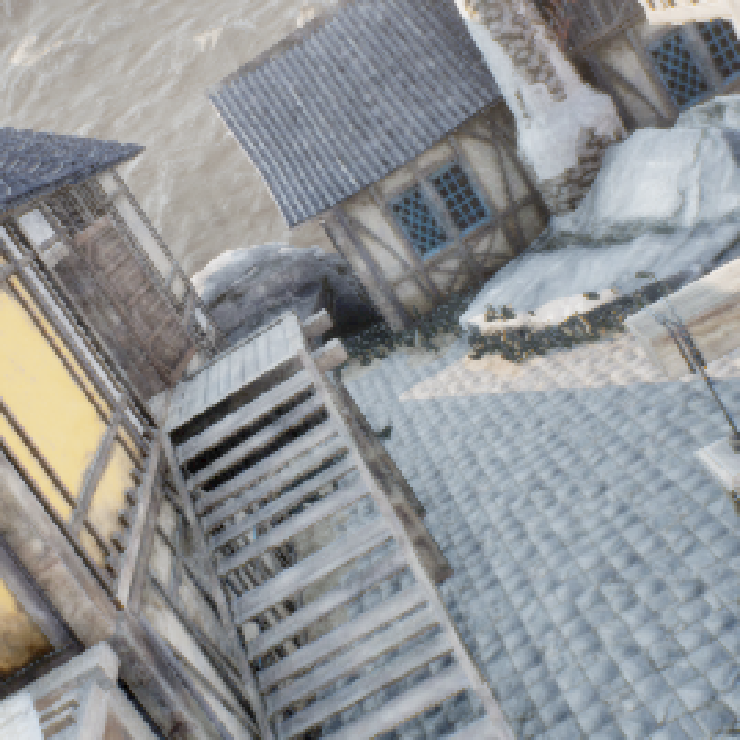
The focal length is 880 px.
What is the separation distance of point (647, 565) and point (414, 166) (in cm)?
967

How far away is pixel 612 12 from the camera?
15493 millimetres

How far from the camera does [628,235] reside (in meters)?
14.6

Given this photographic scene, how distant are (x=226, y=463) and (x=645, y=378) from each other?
18.4 ft

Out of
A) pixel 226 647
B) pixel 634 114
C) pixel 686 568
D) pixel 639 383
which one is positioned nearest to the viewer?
pixel 226 647

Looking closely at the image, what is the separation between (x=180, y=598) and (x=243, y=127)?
11.8m

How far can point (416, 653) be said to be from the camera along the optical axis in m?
7.40

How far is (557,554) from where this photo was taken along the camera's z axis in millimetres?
9581

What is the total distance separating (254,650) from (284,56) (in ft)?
42.8

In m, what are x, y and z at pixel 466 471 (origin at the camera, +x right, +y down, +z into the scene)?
(1.14, 1.25, 11.92)

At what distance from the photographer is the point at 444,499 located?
1162cm

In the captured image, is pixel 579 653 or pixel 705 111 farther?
pixel 705 111

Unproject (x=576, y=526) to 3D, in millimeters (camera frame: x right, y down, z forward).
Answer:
(2032, 1560, 9804)

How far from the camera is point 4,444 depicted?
5839 mm

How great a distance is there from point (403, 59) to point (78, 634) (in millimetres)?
13489

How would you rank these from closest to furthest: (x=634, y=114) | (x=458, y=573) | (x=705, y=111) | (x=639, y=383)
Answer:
1. (x=458, y=573)
2. (x=639, y=383)
3. (x=705, y=111)
4. (x=634, y=114)

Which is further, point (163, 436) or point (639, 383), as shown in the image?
point (639, 383)

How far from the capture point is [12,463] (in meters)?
5.87

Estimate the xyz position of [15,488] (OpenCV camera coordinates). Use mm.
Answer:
(-2414, 792, 5743)

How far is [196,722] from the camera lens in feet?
21.1

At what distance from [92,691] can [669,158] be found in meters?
11.7

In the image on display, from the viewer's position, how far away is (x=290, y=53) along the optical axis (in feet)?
56.9

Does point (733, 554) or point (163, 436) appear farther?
point (163, 436)
